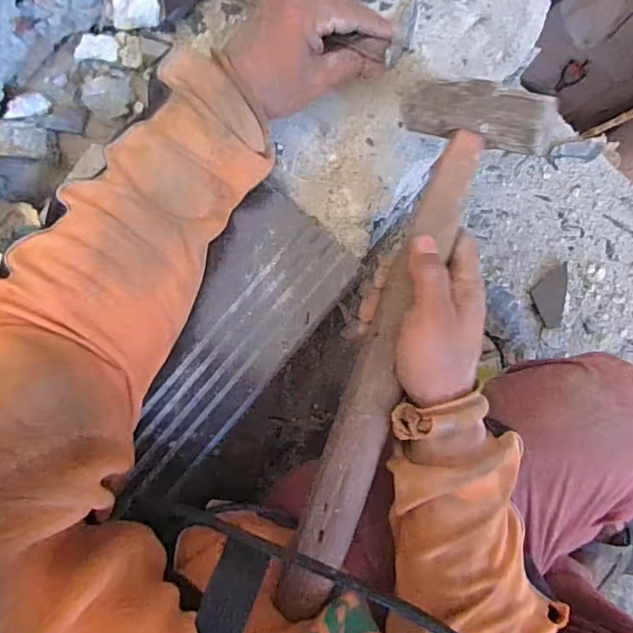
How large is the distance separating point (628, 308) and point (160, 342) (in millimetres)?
488

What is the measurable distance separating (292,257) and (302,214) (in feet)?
0.12

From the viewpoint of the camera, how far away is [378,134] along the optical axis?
396mm

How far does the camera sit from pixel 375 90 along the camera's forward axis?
1.290ft

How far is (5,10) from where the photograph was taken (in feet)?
1.12

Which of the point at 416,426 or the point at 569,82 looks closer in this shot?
the point at 416,426

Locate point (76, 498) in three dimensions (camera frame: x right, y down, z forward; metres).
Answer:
(-0.104, 0.079, 0.247)

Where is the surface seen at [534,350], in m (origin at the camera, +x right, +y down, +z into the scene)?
(0.249, 0.035, 0.544)

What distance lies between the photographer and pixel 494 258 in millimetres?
549

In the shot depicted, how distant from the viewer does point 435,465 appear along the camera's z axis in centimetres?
31.1

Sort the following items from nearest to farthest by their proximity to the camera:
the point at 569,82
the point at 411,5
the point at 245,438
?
the point at 411,5 → the point at 245,438 → the point at 569,82

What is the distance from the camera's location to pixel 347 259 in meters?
0.40

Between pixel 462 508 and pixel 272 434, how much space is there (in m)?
0.30

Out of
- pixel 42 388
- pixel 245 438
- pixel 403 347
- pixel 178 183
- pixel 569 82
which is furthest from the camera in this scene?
pixel 569 82

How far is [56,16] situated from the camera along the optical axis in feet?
1.24

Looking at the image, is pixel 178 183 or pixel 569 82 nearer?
pixel 178 183

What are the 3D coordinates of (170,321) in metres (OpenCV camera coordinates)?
(-0.101, 0.001, 0.381)

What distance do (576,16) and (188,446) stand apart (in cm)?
240.2

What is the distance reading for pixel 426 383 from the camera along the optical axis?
311 mm

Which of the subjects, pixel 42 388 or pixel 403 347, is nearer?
pixel 42 388

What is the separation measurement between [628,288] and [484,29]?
0.33 meters

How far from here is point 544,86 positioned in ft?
7.57

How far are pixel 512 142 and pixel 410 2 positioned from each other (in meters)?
0.17
